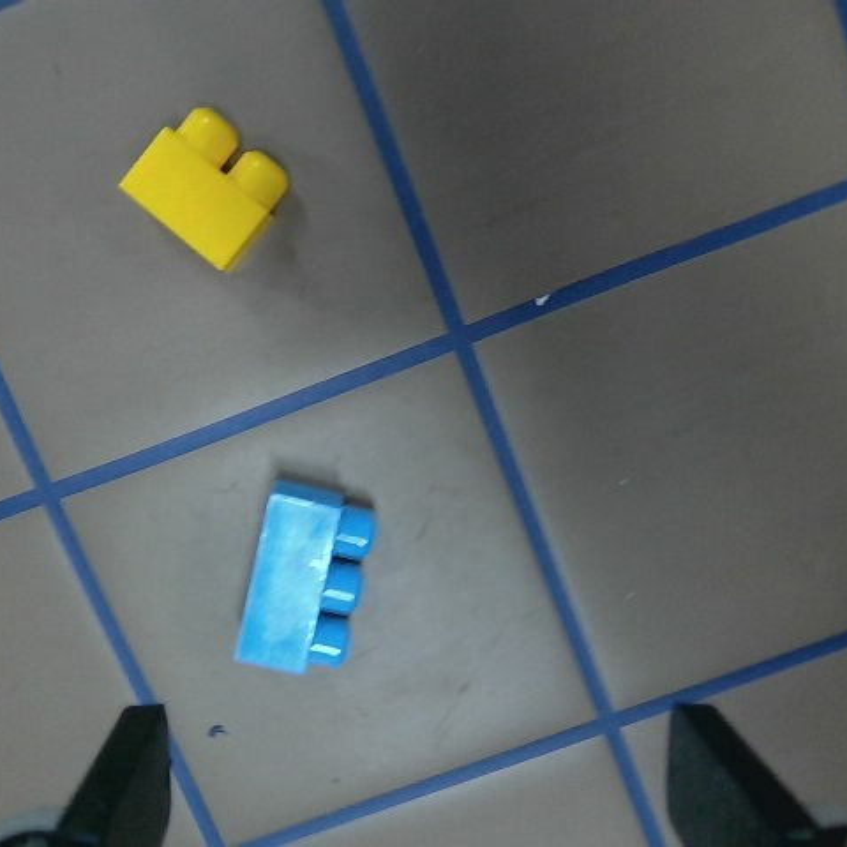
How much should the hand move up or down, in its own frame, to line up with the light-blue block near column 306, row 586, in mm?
55 mm down.
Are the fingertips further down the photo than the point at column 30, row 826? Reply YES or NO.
NO.
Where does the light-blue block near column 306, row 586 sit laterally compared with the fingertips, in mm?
42 mm left.
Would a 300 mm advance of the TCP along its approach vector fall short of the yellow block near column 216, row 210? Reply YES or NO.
NO.
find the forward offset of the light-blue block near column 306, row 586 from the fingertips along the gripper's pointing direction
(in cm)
25.9 cm.
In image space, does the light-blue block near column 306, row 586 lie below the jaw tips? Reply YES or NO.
NO.
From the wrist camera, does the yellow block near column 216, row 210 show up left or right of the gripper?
Left.
